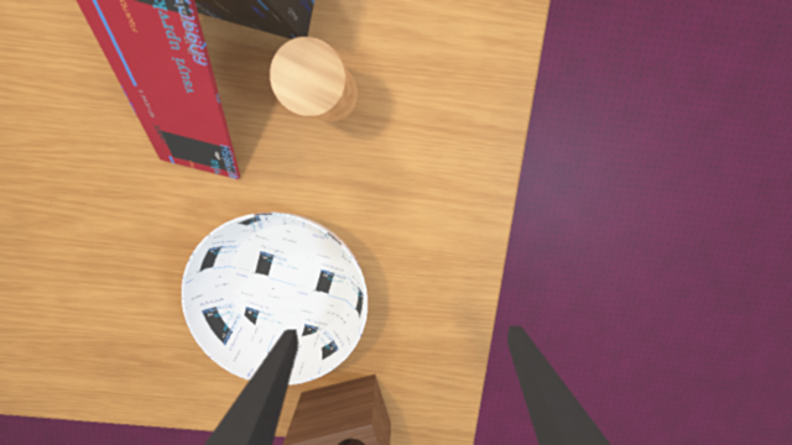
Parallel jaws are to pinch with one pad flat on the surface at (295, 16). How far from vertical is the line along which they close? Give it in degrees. About 90°.
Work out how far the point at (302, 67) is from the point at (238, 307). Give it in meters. About 0.217 m.
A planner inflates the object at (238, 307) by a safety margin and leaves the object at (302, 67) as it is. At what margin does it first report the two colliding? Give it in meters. About 0.071 m.
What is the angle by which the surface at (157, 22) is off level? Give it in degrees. About 46°.
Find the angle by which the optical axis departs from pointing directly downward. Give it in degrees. About 13°.
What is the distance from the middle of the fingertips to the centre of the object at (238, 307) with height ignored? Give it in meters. About 0.111 m.
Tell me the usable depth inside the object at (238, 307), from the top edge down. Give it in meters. About 0.042 m.
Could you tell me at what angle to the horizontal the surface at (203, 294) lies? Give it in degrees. About 68°.
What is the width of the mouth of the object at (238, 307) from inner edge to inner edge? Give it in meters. About 0.138 m.
